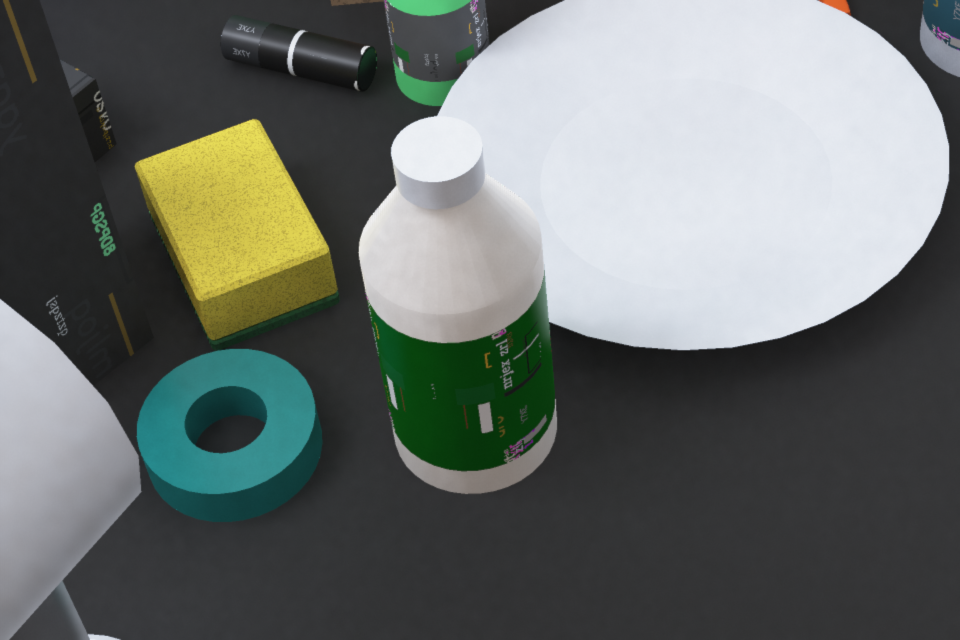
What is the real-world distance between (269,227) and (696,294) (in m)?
0.175

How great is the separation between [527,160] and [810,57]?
0.134 meters

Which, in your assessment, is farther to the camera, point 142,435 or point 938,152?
point 938,152

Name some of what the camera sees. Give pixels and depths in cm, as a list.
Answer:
- sponge [238,234]: 77.1 cm
- plate [708,163]: 81.6 cm

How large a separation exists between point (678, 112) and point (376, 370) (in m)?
0.185

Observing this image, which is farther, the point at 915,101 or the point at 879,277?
the point at 915,101

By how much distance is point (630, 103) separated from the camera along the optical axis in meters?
0.843

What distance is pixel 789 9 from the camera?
85.0 centimetres

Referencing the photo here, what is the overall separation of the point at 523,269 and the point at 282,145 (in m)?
0.236

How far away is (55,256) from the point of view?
714mm

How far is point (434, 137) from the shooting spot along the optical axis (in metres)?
0.628

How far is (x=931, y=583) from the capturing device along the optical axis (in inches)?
26.86

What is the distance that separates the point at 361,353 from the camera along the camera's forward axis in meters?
0.771

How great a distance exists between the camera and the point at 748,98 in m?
0.839

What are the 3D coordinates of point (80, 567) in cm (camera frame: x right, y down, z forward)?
(-15.0, 9.3, 71.6)

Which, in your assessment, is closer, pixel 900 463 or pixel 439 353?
pixel 439 353

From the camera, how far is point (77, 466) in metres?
0.485

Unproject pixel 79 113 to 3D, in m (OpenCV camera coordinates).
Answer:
(-0.174, -0.090, 0.829)
